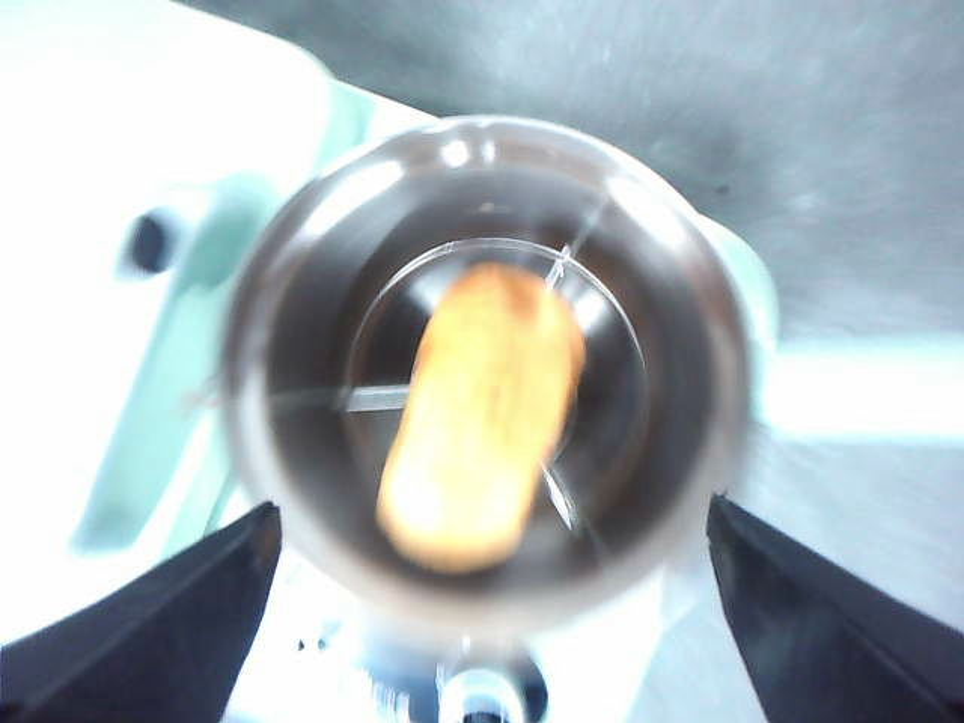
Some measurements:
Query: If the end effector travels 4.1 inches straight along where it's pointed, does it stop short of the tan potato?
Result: No.
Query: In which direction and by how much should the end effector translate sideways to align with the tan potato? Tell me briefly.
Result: The side-to-side move that centers the gripper on the tan potato is 0.2 inches left.
